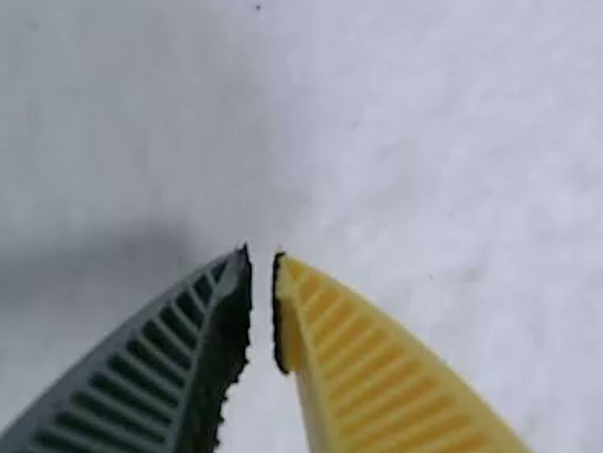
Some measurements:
Which of the point at <308, 324> and the point at <358, 180> is at the greater distance from the camera? -> The point at <358, 180>
depth from camera for the point at <8, 36> -> 13.4 cm
How much distance separates the camera from the point at <379, 224>? -> 14.7 cm
distance the point at <308, 324> and the point at <561, 363> -> 6.9 cm
Not the pixel distance, the real one: how far is the point at <358, 180> from the point at <368, 257>? -> 1.5 cm
